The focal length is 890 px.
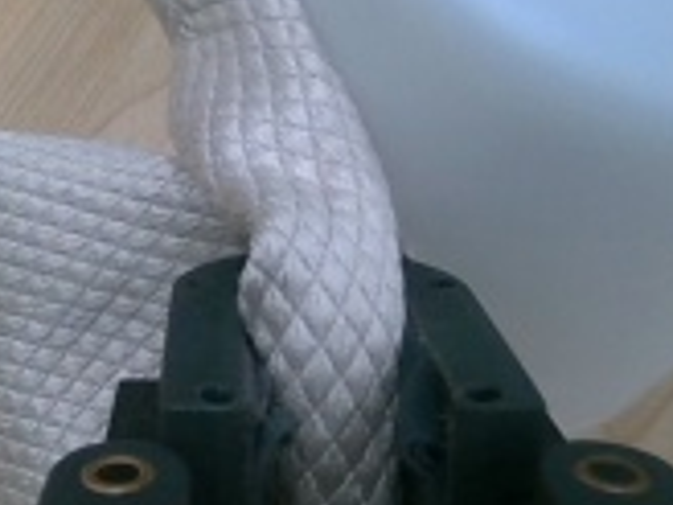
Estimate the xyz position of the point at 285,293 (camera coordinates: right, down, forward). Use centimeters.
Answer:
(-0.5, 0.4, 8.8)

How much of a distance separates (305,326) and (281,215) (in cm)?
1.3

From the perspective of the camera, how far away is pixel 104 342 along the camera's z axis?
11.4 centimetres

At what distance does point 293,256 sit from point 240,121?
20 millimetres

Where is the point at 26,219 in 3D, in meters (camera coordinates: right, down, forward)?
(-0.043, -0.005, 0.118)

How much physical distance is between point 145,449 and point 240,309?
22mm

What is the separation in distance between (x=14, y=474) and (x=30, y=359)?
0.015m

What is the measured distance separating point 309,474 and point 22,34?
0.538 ft

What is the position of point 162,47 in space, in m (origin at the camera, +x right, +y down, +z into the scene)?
(-0.043, -0.050, 0.216)

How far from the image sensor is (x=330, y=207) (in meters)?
0.094

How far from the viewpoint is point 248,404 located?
0.252 feet

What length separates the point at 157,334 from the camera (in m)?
0.112

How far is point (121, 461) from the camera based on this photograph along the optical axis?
0.233 feet

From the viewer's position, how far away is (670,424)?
0.192 meters

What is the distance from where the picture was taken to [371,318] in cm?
9.1

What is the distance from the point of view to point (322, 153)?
98 mm

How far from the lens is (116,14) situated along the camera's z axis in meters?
0.218

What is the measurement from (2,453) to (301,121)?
2.39 inches
